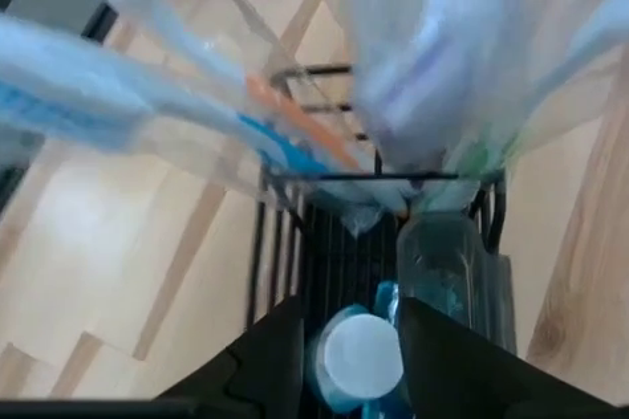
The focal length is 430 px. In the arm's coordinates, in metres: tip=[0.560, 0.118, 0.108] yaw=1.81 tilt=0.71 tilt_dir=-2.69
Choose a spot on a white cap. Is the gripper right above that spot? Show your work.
White cap: at (361, 356)
Going straight down, the gripper lands at: (355, 318)
Gap right in the picture ≈ 0.002 m
Gap up in the picture ≈ -0.010 m
Picture right, in the arm's axes = (cos(yaw), sin(yaw)) = (cos(1.81), sin(1.81)) = (-0.237, 0.972)
Picture up, in the arm's axes = (-sin(yaw), cos(yaw)) = (-0.972, -0.237)
Move = gap right × picture right + gap up × picture up = 0.002 × (-0.237, 0.972) + (-0.010) × (-0.972, -0.237) = (0.009, 0.004) m
New position = tip + move = (0.560, 0.118) + (0.009, 0.004) = (0.569, 0.122) m
Length of the move = √(0.009² + 0.004²) = 0.010 m
Lined up (within 0.02 m)? 0.010 < 0.02, so yes
